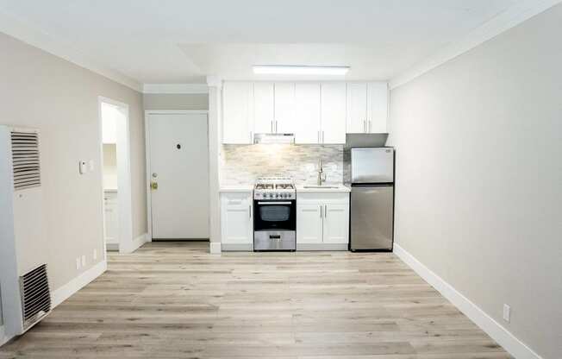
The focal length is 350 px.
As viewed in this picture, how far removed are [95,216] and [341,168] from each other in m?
3.57

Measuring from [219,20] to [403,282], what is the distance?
10.7 feet

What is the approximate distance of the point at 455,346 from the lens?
2.63 meters

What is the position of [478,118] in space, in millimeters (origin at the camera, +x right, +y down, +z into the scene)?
(1676, -515, 2934)

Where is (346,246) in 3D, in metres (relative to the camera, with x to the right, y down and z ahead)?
(0.98, 0.99, 5.13)

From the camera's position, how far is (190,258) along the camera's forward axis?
15.7ft

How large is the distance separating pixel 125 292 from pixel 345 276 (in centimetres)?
244

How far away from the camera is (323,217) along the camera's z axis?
508cm

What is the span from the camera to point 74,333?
2838 mm

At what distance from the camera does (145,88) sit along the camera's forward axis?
17.7ft

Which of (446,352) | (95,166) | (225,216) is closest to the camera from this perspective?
(446,352)

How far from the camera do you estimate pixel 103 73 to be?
4.19 m

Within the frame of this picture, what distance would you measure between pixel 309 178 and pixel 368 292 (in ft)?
7.73

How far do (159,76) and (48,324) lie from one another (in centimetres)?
322

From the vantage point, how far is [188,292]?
12.0ft

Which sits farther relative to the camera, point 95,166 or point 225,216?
point 225,216

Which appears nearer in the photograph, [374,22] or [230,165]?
[374,22]

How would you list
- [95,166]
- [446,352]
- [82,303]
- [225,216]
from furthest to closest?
[225,216]
[95,166]
[82,303]
[446,352]

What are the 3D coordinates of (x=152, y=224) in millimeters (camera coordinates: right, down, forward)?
(-2076, 734, 5617)

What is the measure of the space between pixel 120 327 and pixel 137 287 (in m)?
0.88

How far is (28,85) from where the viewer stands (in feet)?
9.64

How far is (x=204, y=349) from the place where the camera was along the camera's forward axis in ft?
8.52

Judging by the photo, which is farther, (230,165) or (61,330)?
(230,165)
